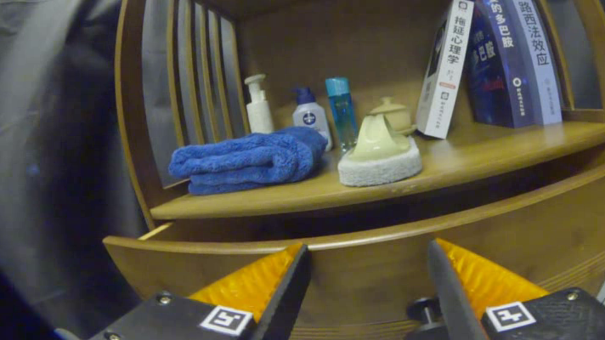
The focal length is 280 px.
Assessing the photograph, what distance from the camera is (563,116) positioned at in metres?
0.241

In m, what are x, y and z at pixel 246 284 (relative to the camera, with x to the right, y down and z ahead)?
(-0.027, 0.057, 0.112)

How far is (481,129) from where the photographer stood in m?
0.344

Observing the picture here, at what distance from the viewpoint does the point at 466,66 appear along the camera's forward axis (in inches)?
16.17

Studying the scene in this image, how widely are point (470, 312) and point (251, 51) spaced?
24.82 inches

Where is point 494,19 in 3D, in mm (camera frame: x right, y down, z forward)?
(249, -233, 256)

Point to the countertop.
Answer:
(503,151)

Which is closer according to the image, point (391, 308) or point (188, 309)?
point (188, 309)

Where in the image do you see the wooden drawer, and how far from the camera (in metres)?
(571,214), 0.112 metres

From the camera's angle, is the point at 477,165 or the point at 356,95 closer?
the point at 477,165

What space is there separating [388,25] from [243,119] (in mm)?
371

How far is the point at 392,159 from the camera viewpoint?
21.7 centimetres

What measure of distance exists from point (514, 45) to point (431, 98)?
0.155m

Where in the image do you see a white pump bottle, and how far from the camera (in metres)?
[257, 106], 0.505 metres

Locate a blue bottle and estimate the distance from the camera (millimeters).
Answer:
(341, 111), 461 millimeters

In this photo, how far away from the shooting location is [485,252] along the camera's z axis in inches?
5.20

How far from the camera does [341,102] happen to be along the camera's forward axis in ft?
1.488

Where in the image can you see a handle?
[427,339]

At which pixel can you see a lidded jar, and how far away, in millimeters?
(393, 111), 422 millimeters

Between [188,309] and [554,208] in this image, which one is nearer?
[188,309]

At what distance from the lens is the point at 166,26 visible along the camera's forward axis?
0.648 metres

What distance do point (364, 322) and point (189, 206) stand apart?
21.9 centimetres

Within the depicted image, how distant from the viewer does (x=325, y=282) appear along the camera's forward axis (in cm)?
15.7
